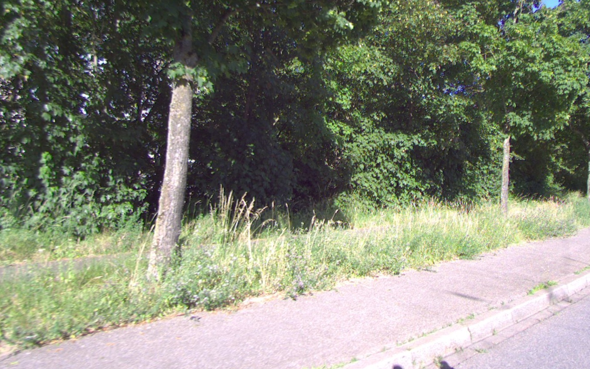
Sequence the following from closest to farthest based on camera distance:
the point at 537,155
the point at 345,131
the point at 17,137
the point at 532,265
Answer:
the point at 532,265 → the point at 17,137 → the point at 345,131 → the point at 537,155

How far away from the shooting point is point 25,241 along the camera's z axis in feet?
22.1

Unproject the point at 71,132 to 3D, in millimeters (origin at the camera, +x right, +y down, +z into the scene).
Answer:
(-4374, -969, 8499)

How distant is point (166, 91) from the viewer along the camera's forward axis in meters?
16.2

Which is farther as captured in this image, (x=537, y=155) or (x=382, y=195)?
(x=537, y=155)

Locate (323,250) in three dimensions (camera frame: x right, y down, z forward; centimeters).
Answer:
(47, 105, 714)

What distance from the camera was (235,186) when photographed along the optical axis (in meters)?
11.4

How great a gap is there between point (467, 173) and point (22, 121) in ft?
61.7

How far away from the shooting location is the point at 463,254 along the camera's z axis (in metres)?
8.38

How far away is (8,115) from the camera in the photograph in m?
8.22

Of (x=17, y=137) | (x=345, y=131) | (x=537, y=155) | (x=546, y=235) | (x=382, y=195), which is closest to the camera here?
(x=17, y=137)

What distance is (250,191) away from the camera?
38.5 feet

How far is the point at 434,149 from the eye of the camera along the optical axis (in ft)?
56.3

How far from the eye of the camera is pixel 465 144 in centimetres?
1518

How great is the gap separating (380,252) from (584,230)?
9.99m

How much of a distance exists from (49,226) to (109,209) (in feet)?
4.26

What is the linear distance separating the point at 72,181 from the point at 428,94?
12.4m

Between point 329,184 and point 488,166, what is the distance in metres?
11.9

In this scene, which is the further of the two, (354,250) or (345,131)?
(345,131)

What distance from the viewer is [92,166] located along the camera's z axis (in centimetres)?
835

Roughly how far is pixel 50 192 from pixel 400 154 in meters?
11.4

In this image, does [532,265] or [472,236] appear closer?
[532,265]

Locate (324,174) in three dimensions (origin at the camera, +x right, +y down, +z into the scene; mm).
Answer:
(1009, -311, 14710)
